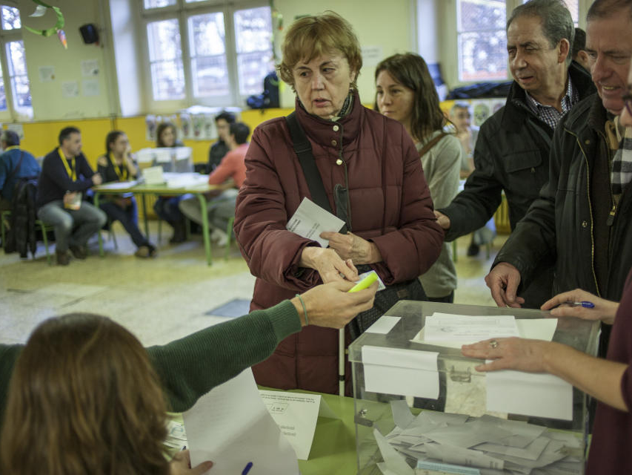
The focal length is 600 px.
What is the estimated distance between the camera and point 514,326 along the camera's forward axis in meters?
1.12

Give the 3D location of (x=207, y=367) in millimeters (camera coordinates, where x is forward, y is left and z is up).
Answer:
(1082, 195, -235)

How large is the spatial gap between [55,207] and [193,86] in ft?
8.91

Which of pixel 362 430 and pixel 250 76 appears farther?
pixel 250 76

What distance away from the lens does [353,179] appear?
1.62 m

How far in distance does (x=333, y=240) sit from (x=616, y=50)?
0.79 m

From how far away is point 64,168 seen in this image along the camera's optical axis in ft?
20.8

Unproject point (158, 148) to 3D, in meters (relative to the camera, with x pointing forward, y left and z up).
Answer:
(6.82, 1.79, 1.01)

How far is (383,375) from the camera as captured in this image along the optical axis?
1066 mm

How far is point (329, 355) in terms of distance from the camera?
5.27 ft

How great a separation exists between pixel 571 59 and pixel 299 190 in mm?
1099

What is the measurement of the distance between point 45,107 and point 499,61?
4.52 meters

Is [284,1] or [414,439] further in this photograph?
[284,1]

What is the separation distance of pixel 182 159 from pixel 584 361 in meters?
6.48

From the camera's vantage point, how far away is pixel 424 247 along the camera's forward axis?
5.43ft

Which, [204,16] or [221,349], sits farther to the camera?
[204,16]

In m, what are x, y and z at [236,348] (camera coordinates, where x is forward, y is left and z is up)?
(1.10, 0.15, -0.20)

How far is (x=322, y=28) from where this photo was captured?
5.32 feet

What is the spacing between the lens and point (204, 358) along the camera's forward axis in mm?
1083

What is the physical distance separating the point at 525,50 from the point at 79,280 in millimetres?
4914

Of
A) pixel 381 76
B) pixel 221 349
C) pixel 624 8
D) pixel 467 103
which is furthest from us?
pixel 467 103

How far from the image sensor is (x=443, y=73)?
6504 mm

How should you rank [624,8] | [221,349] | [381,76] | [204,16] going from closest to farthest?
1. [221,349]
2. [624,8]
3. [381,76]
4. [204,16]
